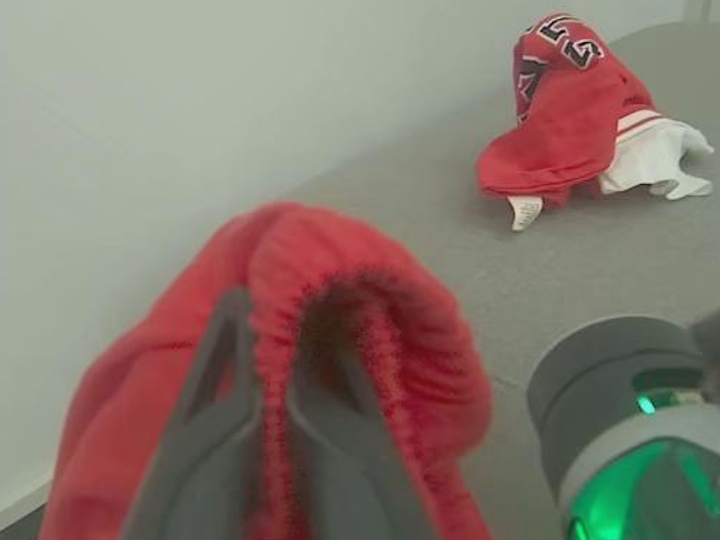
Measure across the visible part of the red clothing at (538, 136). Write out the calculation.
True span ≈ 13.7 cm
Edge pixels: (496, 194), (606, 47)
Apparent span = sqrt((606 - 496)^2 + (194 - 47)^2) = 184 px
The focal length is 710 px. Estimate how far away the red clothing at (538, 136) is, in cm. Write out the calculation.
Depth = focal length * true span / apparent span = 710 * 13.7 / 184 = 52.9 cm
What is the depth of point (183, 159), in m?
0.760
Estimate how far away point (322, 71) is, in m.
0.862
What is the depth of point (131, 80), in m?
0.678
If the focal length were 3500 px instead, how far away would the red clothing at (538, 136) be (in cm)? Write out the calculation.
Depth = focal length * true span / apparent span = 3500 * 13.7 / 184 = 260.6 cm
